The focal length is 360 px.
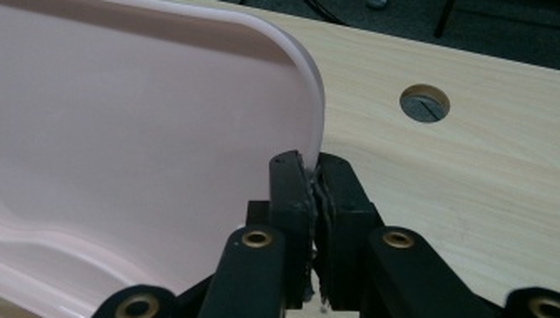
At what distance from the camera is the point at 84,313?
18.5cm

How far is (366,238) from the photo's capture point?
0.073 meters

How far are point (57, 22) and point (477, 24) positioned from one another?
1.414 m

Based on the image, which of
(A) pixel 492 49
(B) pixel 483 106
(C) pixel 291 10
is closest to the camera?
(B) pixel 483 106

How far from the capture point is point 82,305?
18.8 centimetres

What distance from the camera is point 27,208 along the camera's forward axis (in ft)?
0.651

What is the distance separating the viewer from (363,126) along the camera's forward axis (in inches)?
14.51

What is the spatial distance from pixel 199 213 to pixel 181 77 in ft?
0.206

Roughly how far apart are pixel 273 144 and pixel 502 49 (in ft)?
4.425

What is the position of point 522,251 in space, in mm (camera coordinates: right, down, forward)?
(197, 76, 297)

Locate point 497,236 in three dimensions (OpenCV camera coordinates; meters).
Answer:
(0.181, 0.065, 0.304)

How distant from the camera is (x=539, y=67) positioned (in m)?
0.385

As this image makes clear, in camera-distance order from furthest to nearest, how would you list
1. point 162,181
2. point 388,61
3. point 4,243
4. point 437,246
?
point 388,61 > point 437,246 > point 4,243 > point 162,181

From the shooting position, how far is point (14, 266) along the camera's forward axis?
20.0cm

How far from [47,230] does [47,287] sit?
0.031 meters

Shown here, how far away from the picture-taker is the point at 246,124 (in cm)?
13.2

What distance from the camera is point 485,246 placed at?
301 mm

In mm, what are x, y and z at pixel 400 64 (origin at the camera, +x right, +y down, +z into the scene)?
(133, -105, 403)

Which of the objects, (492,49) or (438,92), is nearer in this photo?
(438,92)

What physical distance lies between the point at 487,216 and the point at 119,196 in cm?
29.2

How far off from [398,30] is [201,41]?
4.292 feet

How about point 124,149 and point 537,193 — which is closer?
point 124,149

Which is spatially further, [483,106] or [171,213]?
[483,106]
